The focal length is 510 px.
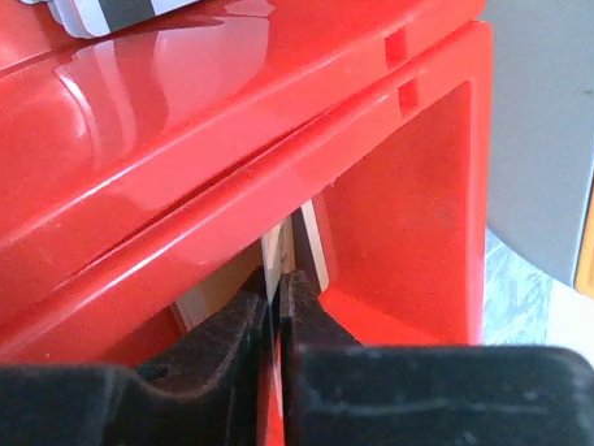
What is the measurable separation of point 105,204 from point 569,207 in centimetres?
15.4

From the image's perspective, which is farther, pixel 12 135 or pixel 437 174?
pixel 437 174

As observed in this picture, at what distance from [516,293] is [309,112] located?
40.7cm

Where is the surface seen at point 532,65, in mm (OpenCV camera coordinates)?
(73, -49, 156)

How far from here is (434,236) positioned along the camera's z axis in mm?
150

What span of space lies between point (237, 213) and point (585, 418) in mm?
52

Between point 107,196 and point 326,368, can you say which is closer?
point 326,368

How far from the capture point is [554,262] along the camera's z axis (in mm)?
179

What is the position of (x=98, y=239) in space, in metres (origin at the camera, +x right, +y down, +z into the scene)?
(-0.024, 0.002, 0.062)

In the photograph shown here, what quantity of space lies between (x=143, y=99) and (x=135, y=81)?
1.2cm

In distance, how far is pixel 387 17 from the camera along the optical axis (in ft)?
0.303

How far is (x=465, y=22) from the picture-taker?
108mm

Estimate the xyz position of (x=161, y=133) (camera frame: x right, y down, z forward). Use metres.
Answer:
(-0.018, -0.012, 0.066)

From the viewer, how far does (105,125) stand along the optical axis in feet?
0.242

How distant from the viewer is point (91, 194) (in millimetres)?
59

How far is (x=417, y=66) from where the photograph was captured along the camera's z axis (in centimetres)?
9.8

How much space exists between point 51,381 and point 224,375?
4.2 cm

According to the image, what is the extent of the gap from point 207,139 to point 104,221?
0.017 m

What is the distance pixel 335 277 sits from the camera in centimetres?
19.9

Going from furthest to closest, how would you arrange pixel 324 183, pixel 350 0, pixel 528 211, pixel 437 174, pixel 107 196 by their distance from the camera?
pixel 528 211 → pixel 437 174 → pixel 350 0 → pixel 324 183 → pixel 107 196

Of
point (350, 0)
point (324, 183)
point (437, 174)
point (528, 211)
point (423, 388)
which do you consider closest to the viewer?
point (423, 388)

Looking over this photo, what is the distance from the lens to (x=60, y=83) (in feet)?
0.325

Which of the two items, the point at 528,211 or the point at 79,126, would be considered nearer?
the point at 79,126
